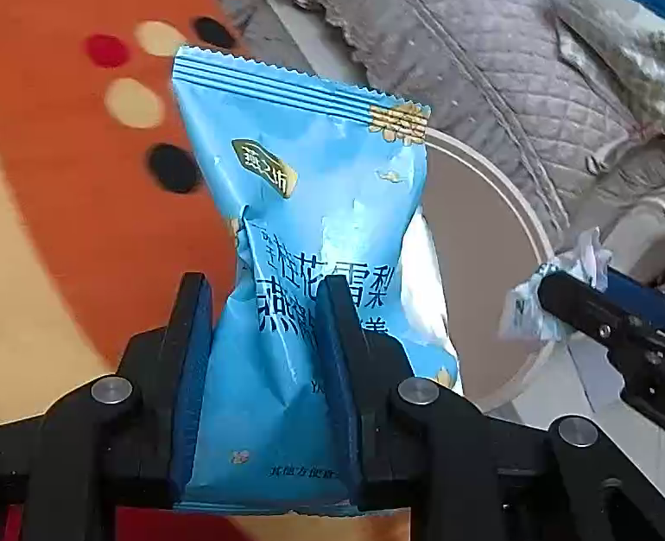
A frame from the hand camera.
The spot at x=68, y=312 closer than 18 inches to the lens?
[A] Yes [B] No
[A] Yes
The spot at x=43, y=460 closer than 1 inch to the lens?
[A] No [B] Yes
[A] No
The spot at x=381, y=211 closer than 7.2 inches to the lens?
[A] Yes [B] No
[A] Yes
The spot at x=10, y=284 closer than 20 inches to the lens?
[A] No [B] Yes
[B] Yes
